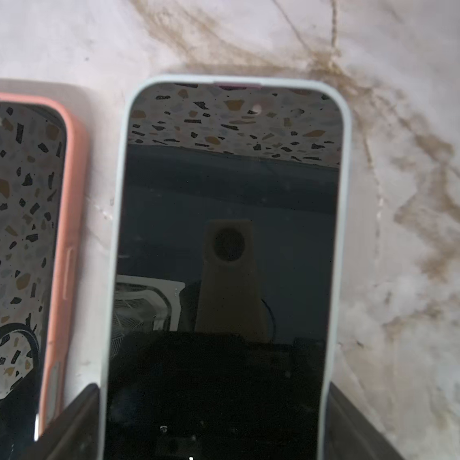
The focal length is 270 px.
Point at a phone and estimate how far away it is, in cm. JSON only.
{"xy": [232, 195], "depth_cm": 9.9}
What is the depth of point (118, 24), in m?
0.11
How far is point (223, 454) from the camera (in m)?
0.09
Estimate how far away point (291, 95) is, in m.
0.10
